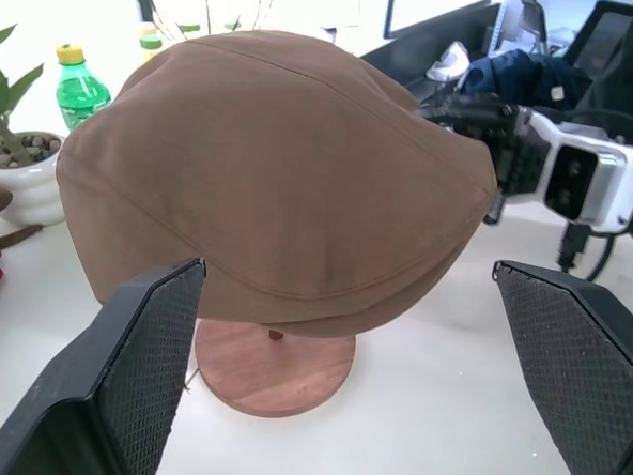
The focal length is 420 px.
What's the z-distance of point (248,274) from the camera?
That's 189 mm.
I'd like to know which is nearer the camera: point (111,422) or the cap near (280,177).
Point (111,422), by the look of it.
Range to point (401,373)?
About 361 mm.
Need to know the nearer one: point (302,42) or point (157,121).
That's point (157,121).
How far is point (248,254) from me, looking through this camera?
188 mm.
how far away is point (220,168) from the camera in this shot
Maybe 188 mm.
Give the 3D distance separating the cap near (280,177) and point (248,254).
I'd say 37 mm.
